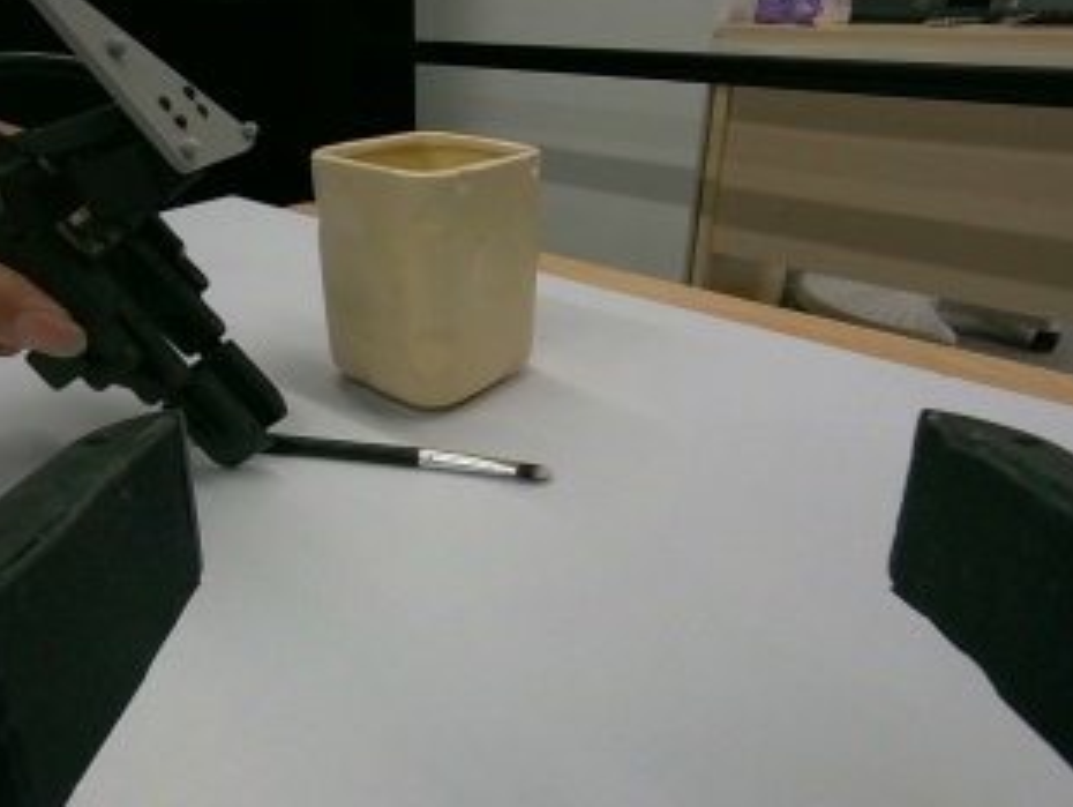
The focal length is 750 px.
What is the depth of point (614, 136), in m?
1.516
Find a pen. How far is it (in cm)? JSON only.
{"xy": [292, 445], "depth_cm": 31.4}
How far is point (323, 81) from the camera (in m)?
1.419
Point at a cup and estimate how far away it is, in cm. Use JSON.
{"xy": [430, 195], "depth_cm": 29.2}
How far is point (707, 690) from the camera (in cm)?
20.6
